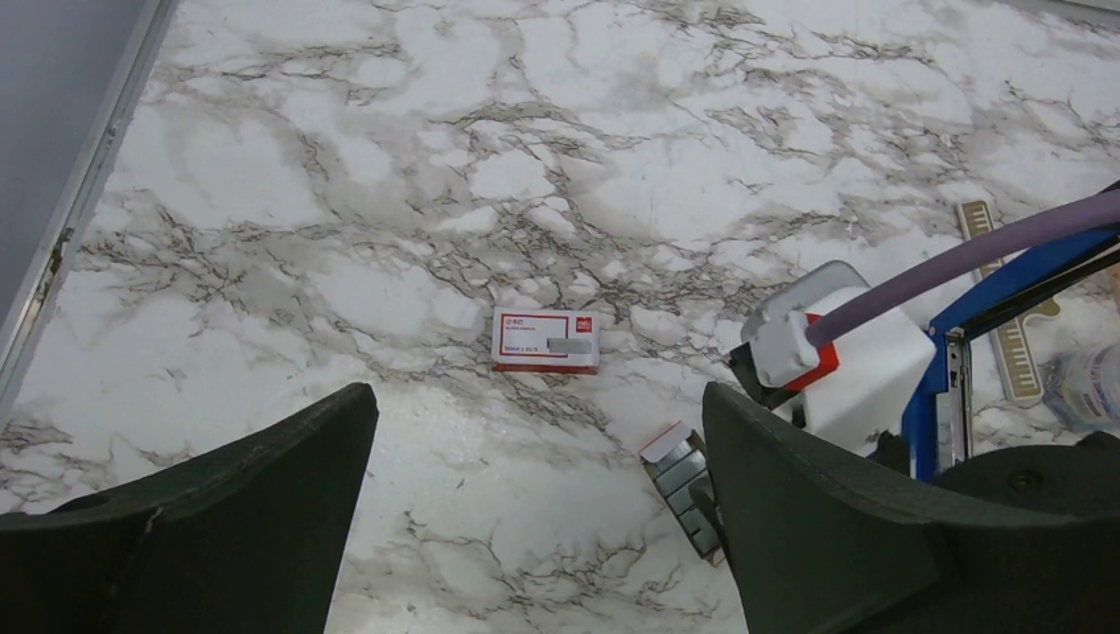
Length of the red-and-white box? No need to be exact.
Judging from the image, the red-and-white box is about 7 cm long.
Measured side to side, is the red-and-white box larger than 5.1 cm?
No
